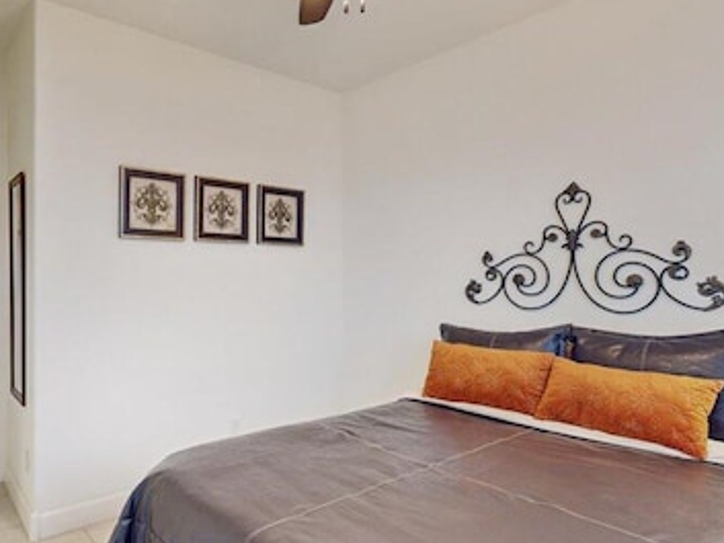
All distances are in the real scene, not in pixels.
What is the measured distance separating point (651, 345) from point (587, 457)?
0.65 meters

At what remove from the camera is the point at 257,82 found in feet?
10.9

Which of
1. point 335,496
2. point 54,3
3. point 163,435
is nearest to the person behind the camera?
point 335,496

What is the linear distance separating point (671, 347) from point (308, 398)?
2.21 meters

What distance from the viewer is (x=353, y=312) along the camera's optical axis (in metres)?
3.82

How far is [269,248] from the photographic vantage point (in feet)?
11.2

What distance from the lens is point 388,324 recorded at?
11.7ft

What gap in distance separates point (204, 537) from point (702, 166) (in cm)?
244

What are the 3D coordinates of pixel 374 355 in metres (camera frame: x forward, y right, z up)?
(3.65, 0.05, -0.59)

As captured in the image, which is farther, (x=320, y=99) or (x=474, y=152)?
(x=320, y=99)

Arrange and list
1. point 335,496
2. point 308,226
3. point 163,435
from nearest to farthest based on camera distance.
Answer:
1. point 335,496
2. point 163,435
3. point 308,226

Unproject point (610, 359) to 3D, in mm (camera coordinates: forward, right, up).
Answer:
(2339, 976, -366)

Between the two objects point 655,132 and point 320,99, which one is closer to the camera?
point 655,132

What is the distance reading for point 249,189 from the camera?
10.8 feet

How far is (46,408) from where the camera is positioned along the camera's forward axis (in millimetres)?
2245

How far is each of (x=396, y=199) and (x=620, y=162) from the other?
1.31 meters

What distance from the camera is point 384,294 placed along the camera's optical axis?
11.8 ft

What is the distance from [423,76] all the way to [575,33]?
90 centimetres

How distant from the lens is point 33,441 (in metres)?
2.22

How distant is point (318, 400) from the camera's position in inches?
147

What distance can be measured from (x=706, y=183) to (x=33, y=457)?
327cm

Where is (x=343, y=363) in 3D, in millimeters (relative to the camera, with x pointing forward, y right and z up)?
(3865, -178, -698)

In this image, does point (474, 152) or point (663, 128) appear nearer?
point (663, 128)
